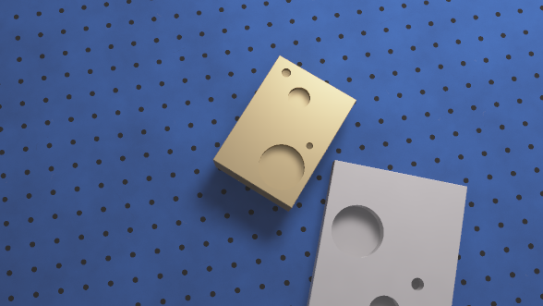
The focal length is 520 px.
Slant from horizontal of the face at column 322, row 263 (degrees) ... 1
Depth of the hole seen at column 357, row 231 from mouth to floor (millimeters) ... 15
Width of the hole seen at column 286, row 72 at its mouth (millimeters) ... 9
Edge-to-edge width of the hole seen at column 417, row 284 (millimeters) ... 12
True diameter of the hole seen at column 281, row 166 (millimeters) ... 44
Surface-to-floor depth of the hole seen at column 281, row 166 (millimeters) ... 7
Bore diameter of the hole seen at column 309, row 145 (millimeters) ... 7
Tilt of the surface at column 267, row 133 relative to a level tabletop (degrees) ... 0
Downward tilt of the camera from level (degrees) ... 79
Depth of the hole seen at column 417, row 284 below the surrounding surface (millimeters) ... 13
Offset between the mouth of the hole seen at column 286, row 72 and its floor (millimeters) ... 5
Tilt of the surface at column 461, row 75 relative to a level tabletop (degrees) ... 0
